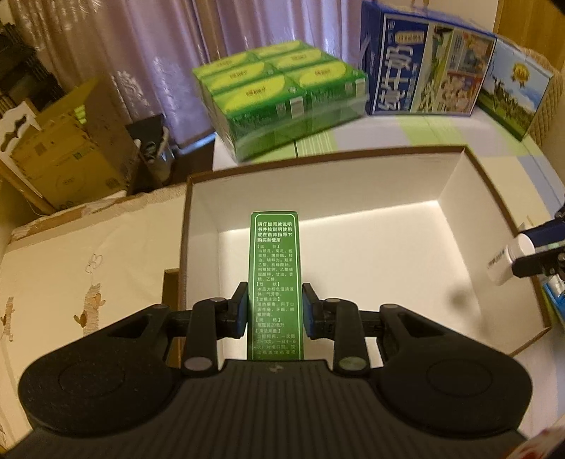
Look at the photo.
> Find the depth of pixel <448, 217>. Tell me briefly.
Measured from the camera, pixel <448, 217> is 331 mm away.
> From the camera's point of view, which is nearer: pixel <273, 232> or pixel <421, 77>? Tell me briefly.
In the comparison between pixel <273, 232> and pixel <421, 77>, the closer to the camera is pixel <273, 232>.
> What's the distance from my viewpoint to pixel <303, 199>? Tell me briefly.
Pixel <303, 199> is at a depth of 321 mm.
